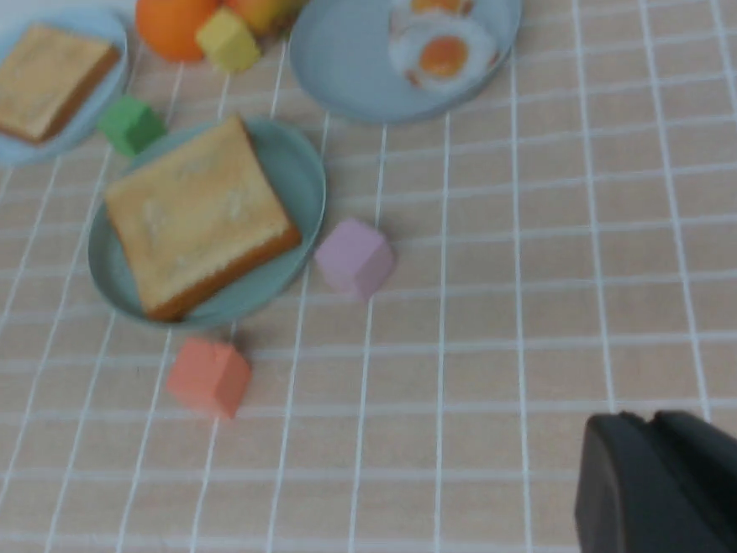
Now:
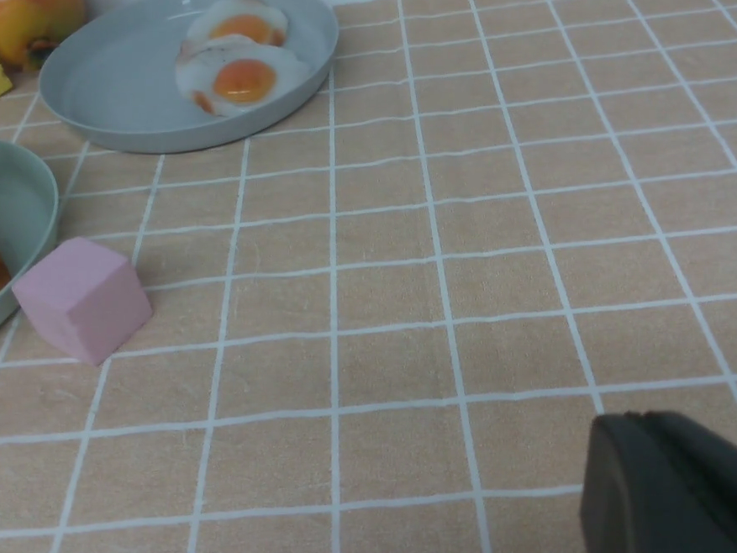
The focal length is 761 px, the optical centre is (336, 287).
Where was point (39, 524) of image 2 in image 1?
[349, 402]
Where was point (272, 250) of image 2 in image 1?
[473, 217]
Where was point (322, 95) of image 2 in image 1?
[506, 65]
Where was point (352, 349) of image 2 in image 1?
[531, 300]
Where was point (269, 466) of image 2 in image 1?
[481, 376]
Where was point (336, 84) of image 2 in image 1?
[517, 53]
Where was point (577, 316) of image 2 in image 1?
[690, 280]
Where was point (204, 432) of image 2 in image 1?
[438, 351]
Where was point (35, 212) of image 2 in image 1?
[304, 181]
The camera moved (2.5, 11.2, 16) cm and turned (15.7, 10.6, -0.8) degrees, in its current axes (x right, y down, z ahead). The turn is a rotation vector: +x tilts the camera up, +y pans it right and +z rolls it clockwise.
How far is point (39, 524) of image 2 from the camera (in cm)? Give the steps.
Same point in image 1: (349, 402)
Lens distortion: small
Without the rotation = (349, 402) rotated by (-15.7, -10.6, 0.8) degrees = (198, 634)
Shift in x = 198 − 39 = 159 px
Pixels from centre = 198 − 336 = -138 px
Depth = (focal length × move right − pixels from centre × move ahead) / shift = (761 × 2.5 − (-138) × 16) / 159 = (1902.5 − (-2208)) / 159 = 4110.5 / 159 = 25.9 cm
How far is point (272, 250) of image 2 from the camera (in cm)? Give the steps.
Same point in image 1: (473, 217)
Lens distortion: small
Without the rotation = (473, 217) rotated by (-15.7, -10.6, 0.8) degrees = (330, 428)
Shift in y = 428 − 250 = 178 px
Pixels from centre = 428 − 287 = 141 px
Depth = (focal length × move down − pixels from centre × move ahead) / shift = (761 × 11.2 − 141 × 16) / 178 = (8523.2 − 2256) / 178 = 6267.2 / 178 = 35.2 cm
